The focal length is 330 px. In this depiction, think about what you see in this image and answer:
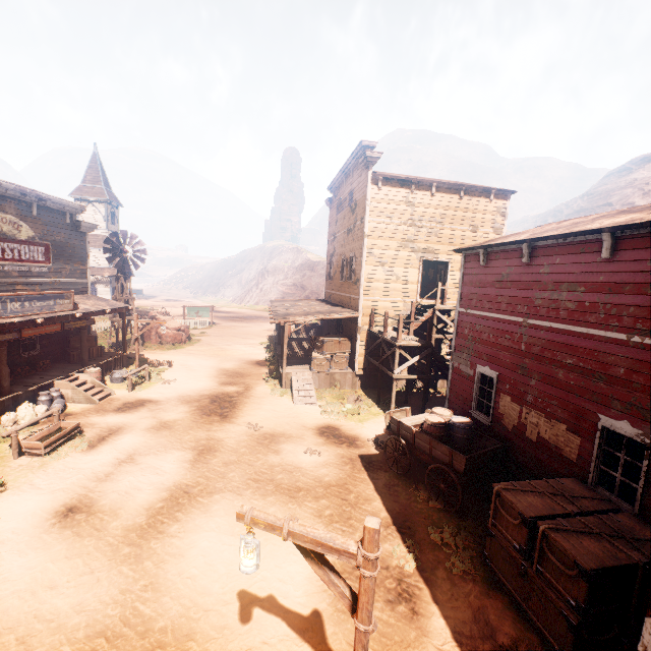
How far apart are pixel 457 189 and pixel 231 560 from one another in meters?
18.2

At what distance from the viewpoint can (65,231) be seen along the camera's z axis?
1631cm

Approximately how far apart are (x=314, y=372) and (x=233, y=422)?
5.45m

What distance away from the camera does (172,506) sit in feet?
26.7

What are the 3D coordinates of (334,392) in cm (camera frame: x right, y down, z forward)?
(45, 344, 1680)

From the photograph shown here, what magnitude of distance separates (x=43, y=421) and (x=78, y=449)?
10.7 feet

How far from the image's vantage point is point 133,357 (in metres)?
20.4

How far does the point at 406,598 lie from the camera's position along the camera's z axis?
608cm

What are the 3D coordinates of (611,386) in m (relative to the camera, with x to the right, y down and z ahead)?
(5.78, 1.22, 6.57)

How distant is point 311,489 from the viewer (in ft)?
29.8

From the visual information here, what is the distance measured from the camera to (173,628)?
535 cm

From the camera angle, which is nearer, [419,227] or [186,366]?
[419,227]

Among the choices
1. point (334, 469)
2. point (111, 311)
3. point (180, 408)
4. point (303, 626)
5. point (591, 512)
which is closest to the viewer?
point (303, 626)

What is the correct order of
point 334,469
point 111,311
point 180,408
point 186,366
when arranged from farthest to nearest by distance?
point 186,366 > point 111,311 > point 180,408 > point 334,469

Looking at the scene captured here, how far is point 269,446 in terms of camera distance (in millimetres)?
11273

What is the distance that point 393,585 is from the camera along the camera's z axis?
6.31m

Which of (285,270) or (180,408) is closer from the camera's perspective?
(180,408)

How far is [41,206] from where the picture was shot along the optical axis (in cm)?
1484

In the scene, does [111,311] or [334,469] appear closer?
[334,469]

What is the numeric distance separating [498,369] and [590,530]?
4736 mm

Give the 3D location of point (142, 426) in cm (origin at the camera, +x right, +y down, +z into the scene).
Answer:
(-680, 377, 1212)

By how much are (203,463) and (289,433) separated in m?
3.26

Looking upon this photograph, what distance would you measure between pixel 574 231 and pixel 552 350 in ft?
9.14
